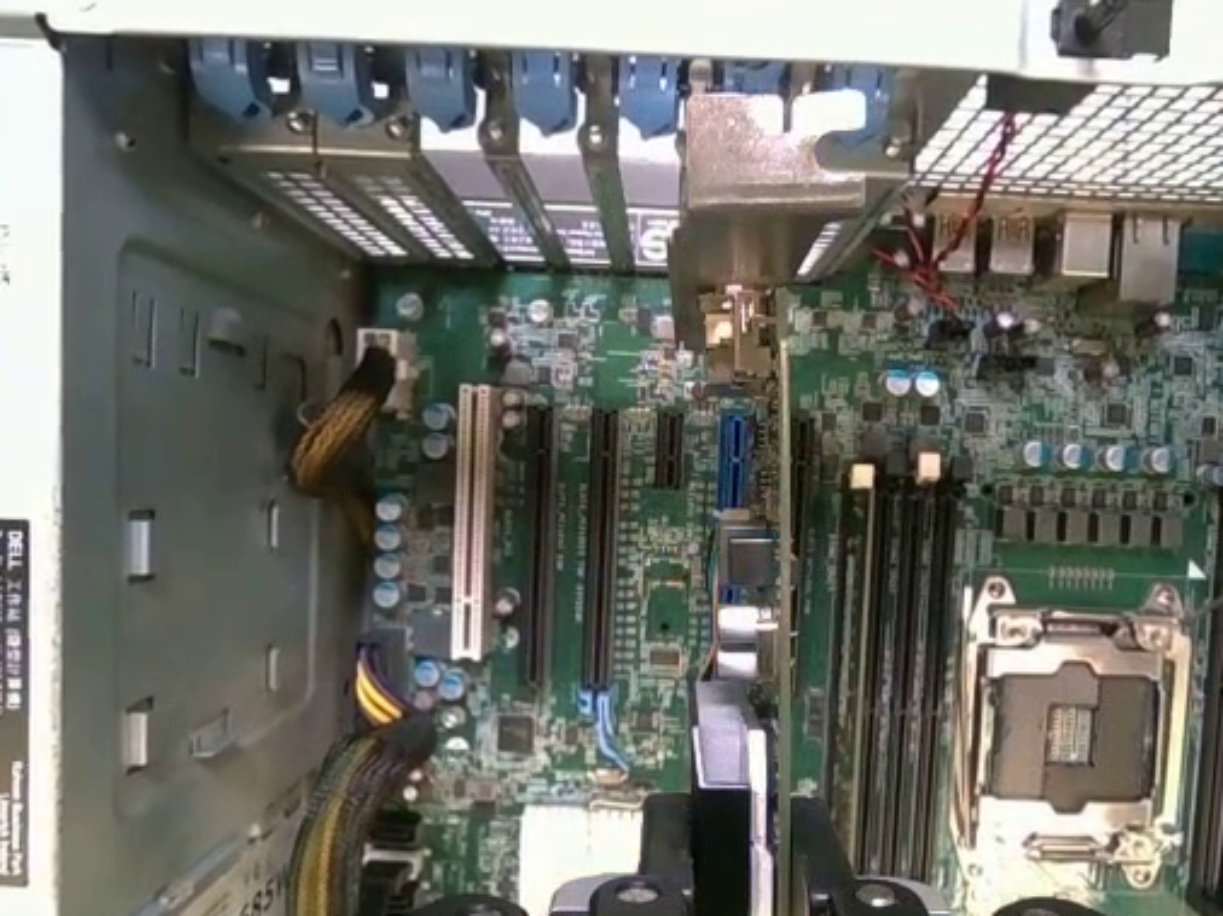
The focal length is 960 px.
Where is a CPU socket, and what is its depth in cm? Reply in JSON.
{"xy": [1071, 716], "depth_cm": 31.0}
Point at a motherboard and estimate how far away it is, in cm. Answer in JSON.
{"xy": [1030, 472], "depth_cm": 30.6}
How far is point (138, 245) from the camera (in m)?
0.181
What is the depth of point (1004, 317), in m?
0.292
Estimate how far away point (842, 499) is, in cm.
30.5
